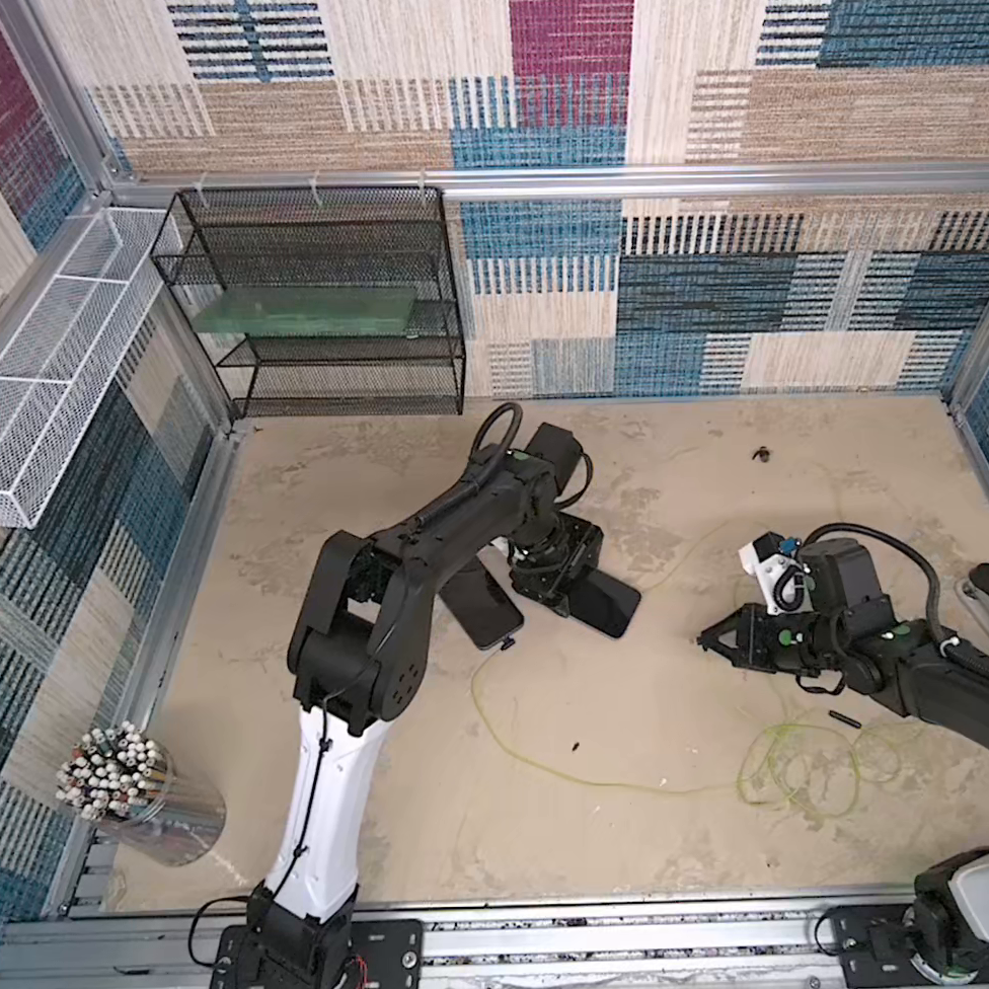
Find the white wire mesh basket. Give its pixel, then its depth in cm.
(9, 441), 73.1 cm
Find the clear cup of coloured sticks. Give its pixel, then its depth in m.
(120, 777), 0.684 m
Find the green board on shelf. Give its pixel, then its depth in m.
(219, 311), 1.048 m
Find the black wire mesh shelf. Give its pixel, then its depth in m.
(320, 301), 1.078 m
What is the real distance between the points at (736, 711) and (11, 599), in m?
0.800
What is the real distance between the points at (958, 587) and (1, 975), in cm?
115.8
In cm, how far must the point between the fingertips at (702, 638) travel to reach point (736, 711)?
10.9
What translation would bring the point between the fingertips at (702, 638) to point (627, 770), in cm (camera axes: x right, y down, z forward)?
-8.8, 14.5, -1.7
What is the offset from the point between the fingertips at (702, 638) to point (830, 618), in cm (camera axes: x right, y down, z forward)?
8.4, -5.7, -18.2
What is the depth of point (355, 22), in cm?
82.2
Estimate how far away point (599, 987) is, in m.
0.742
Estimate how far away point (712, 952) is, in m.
0.765
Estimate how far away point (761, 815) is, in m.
0.843
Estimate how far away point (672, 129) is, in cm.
93.0
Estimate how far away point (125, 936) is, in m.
0.786
